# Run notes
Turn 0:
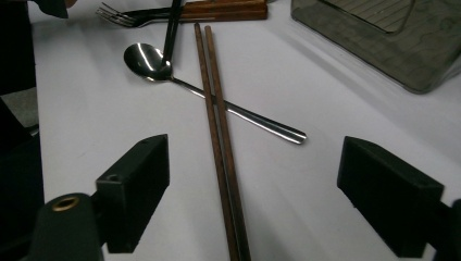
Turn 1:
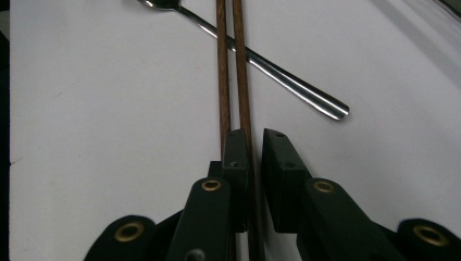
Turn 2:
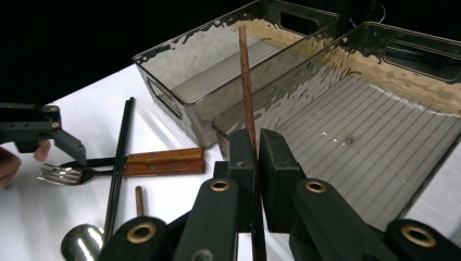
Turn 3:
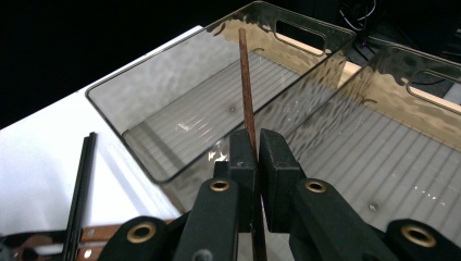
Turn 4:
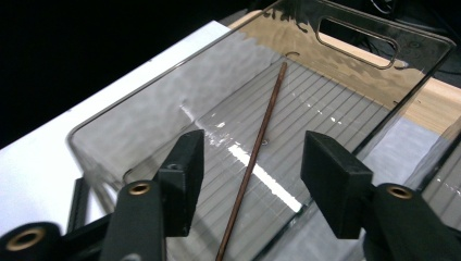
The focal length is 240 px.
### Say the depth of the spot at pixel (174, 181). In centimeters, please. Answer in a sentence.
The spot at pixel (174, 181) is at a depth of 7.1 cm.

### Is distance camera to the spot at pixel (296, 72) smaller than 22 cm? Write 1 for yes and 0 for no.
0

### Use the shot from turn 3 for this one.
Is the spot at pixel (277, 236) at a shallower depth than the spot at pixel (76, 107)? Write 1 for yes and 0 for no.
1

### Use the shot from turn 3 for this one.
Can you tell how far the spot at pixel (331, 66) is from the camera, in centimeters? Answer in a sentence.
The camera is separated from the spot at pixel (331, 66) by 25.7 cm.

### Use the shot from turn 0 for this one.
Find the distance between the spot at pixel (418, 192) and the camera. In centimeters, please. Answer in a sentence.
The scene depth at the spot at pixel (418, 192) is 6.2 cm.

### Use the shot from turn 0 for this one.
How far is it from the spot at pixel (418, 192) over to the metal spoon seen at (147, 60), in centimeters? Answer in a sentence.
The direct distance between the spot at pixel (418, 192) and the metal spoon seen at (147, 60) works out to 21.8 cm.

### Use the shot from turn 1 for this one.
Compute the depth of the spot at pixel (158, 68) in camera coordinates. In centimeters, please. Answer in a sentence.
Looking through the camera, the spot at pixel (158, 68) is about 14.6 cm away.

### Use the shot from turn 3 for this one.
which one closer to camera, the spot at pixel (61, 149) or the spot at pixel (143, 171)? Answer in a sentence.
Between the spot at pixel (61, 149) and the spot at pixel (143, 171), the lens is nearest to the spot at pixel (143, 171).

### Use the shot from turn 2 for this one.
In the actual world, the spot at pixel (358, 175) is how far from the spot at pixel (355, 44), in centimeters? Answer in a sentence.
From the spot at pixel (358, 175) to the spot at pixel (355, 44) it is 18.7 cm.

